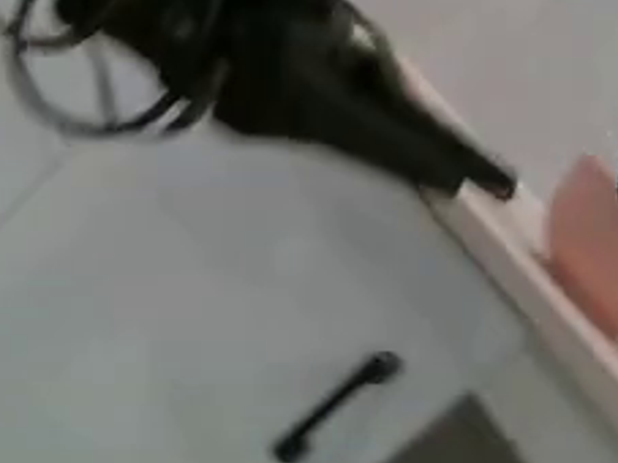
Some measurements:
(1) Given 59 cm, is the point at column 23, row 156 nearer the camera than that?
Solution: No.
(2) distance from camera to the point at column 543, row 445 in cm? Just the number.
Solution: 50
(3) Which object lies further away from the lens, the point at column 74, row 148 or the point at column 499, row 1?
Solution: point at column 499, row 1
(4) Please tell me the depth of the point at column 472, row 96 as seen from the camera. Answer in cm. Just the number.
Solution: 125
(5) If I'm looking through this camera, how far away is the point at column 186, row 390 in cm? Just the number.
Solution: 64
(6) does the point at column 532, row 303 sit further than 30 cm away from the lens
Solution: Yes.
